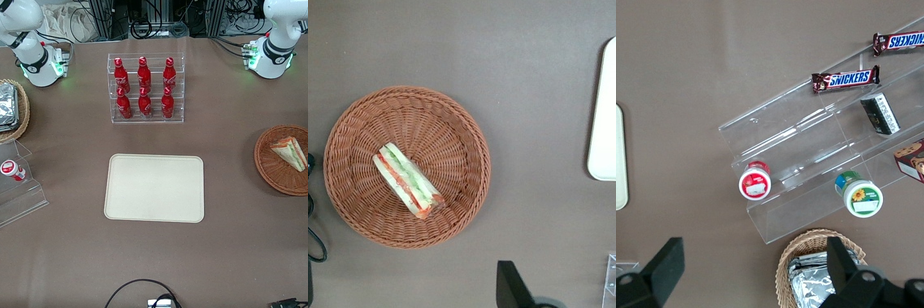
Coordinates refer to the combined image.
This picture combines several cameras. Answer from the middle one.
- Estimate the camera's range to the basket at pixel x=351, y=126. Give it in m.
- Roughly 0.554 m from the viewpoint.
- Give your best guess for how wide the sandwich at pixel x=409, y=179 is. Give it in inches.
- Approximately 2.1 in.
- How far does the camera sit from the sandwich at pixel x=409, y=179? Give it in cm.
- I'd estimate 51.9 cm.
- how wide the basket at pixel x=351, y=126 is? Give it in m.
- It's about 0.291 m across.
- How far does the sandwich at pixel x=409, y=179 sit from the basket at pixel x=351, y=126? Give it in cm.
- Around 14.4 cm.
